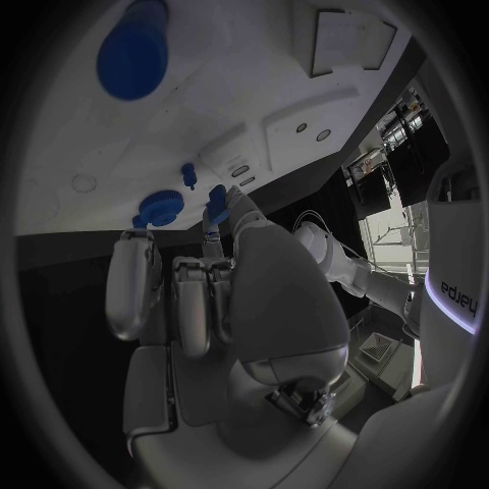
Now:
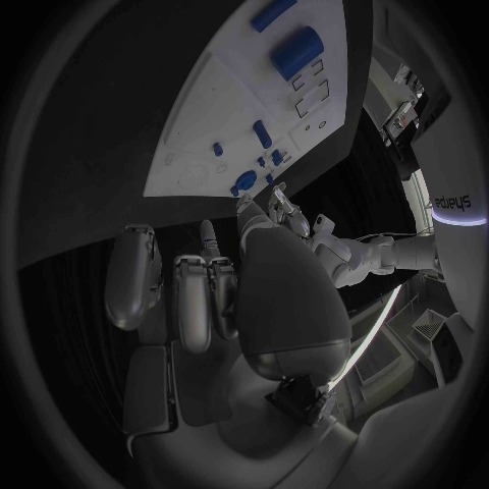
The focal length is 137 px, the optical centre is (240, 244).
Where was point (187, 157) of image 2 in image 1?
out of view
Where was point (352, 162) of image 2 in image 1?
[313, 196]
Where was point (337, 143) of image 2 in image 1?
[318, 174]
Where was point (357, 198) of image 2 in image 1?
hidden
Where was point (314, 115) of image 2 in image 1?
[324, 105]
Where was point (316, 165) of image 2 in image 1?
[282, 196]
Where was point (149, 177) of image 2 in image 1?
out of view
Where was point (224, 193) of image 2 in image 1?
[123, 225]
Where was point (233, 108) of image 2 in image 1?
out of view
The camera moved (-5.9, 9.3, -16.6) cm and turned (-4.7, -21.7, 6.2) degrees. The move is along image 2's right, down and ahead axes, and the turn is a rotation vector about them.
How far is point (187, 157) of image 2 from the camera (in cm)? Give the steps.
In image 1: out of view, so can't triangulate
Estimated depth ≈ 19.8 cm
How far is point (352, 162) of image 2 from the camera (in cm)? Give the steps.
In image 1: (313, 196)
Lens distortion: too large to triangulate
Estimated depth ≈ 103.8 cm
